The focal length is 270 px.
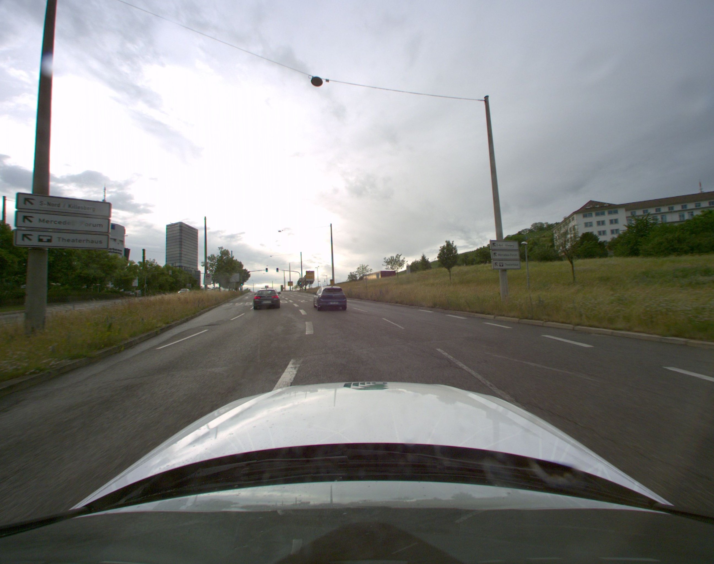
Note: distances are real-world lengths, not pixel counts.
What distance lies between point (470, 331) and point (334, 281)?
37403 mm

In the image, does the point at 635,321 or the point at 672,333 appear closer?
the point at 672,333

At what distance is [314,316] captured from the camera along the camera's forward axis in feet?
42.1

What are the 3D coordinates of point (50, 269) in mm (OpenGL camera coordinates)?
(-41725, 1488, -35810)

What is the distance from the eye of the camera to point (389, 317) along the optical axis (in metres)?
11.8

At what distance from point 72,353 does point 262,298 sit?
11616 mm

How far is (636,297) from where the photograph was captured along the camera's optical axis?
987 centimetres

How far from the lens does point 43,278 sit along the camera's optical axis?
36406 mm

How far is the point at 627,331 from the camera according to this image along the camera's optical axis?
24.8 feet

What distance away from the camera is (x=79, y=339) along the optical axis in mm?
6441

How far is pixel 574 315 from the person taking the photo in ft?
30.7

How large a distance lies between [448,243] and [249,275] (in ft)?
210

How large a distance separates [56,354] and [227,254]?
145 ft

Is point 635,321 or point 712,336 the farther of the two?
point 635,321

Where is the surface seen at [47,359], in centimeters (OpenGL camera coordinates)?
(-608, -150, -517)

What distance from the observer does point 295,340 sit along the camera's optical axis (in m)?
7.40

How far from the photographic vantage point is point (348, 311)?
1490 cm

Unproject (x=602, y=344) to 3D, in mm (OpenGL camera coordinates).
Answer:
(5699, -1505, -6342)

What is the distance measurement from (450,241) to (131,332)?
104 ft

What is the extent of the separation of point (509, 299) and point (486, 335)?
6274 millimetres

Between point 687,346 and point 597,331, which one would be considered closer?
point 687,346

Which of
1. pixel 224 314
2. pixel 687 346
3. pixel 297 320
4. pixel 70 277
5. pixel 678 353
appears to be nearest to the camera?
pixel 678 353

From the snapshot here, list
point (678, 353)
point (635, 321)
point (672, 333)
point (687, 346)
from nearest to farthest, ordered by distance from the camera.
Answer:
1. point (678, 353)
2. point (687, 346)
3. point (672, 333)
4. point (635, 321)
